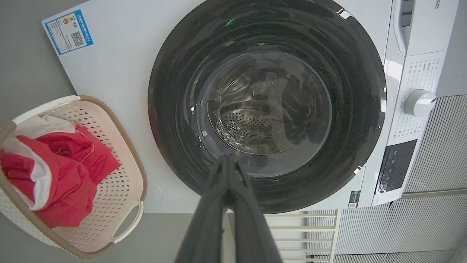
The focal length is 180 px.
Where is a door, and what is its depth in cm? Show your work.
Location: (175, 94)
Opposite edges: (148, 106), (380, 106)
Size in the image = 380 − 148 = 232 px
Physical size ≈ 42.8 cm
Depth = focal length × physical size ÷ size in the image = 180 × 42.8 ÷ 232 = 33.2 cm
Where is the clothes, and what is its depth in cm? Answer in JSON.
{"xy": [66, 175], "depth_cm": 26.2}
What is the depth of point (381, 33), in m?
0.279
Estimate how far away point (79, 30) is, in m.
0.345
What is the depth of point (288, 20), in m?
0.276
